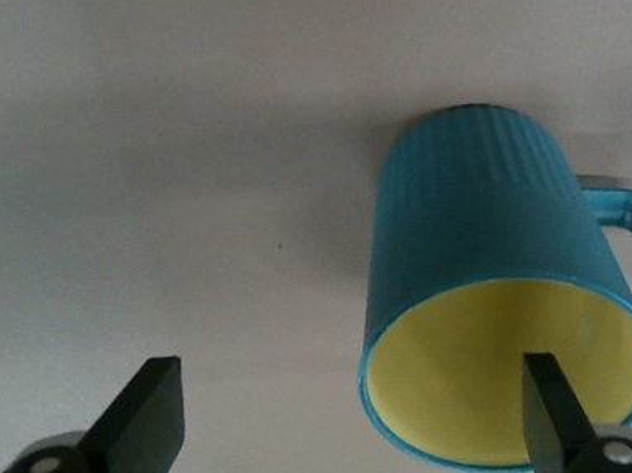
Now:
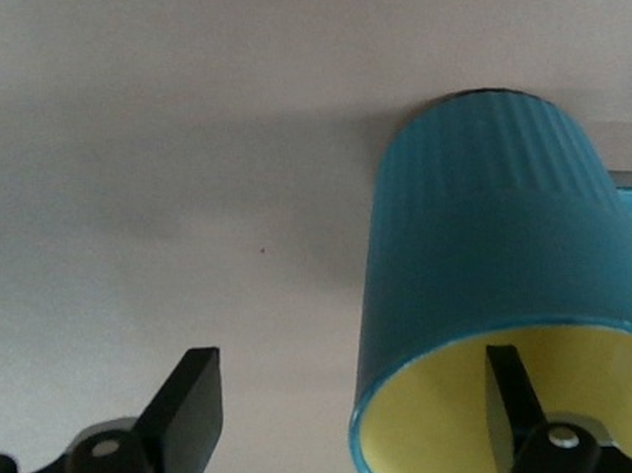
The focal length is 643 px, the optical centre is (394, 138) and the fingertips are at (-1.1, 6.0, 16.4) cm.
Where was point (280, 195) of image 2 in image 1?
[296, 196]
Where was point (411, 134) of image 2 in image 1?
[408, 143]
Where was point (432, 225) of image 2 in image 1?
[426, 212]
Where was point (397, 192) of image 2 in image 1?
[397, 189]
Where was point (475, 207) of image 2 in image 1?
[460, 197]
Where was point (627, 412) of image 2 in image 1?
[591, 366]
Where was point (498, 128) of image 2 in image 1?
[481, 135]
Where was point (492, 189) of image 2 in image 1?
[474, 183]
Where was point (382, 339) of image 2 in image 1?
[385, 298]
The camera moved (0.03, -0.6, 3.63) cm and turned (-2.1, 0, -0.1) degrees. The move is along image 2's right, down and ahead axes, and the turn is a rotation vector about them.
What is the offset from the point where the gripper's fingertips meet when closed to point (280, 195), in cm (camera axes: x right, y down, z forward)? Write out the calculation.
Same point in image 1: (296, 196)
Lens distortion: small
Without the rotation = (296, 196) rotated by (2.1, 0, 0.1) degrees = (296, 172)
Shift in y = 172 - 195 = -23 px
Pixels from centre = 172 - 138 = 34 px
Depth = (focal length × move down - pixels from centre × move ahead) / shift = (643 × (-0.6) - 34 × 3.63) / (-23) = (-385.8 - 123.42) / (-23) = -509.22 / (-23) = 22.1 cm
Right of the camera = (x - centre x) × depth / focal length = (280 - 394) × 22.1 / 643 = -3.9 cm
Down from the camera = (y - centre y) × depth / focal length = (195 - 138) × 22.1 / 643 = 2.0 cm
Offset = (right, down, depth) - fingertips = (-3.9, 2.0, 22.1) - (-1.1, 6.0, 16.4) = (-2.8, -4.0, 5.7) cm
If I closed now, would that point be between the fingertips? no
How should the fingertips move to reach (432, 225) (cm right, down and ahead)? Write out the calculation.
Same point in image 1: (426, 212)
Lens distortion: small
Without the rotation = (426, 212) rotated by (2.1, 0, 0.1) degrees = (426, 188)
Shift in y = 188 - 225 = -37 px
Pixels from centre = 188 - 138 = 50 px
Depth = (focal length × move down - pixels from centre × move ahead) / shift = (643 × (-0.6) - 50 × 3.63) / (-37) = (-385.8 - 181.5) / (-37) = -567.3 / (-37) = 15.3 cm
Right of the camera = (x - centre x) × depth / focal length = (432 - 394) × 15.3 / 643 = 0.9 cm
Down from the camera = (y - centre y) × depth / focal length = (225 - 138) × 15.3 / 643 = 2.1 cm
Offset = (right, down, depth) - fingertips = (0.9, 2.1, 15.3) - (-1.1, 6.0, 16.4) = (2.0, -3.9, -1.1) cm
If I closed now, would that point be between the fingertips? no
